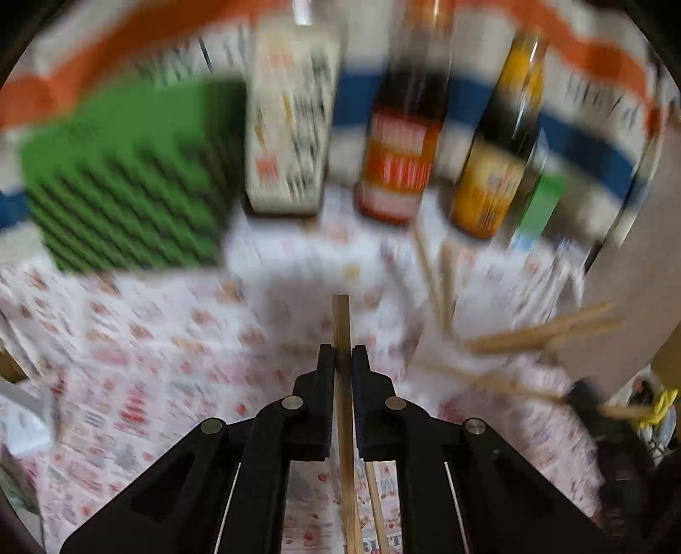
Is the camera closer to the spot at pixel [391, 156] than to the spot at pixel [290, 72]? No
Which object has the greater depth, the spot at pixel [158, 223] or the spot at pixel [386, 400]? The spot at pixel [158, 223]
Need to know the nearer one: the spot at pixel [126, 313] or the spot at pixel [387, 457]. The spot at pixel [387, 457]
How far does the camera sit from the spot at pixel [196, 220] (mm)? A rough figure will do. 151 millimeters
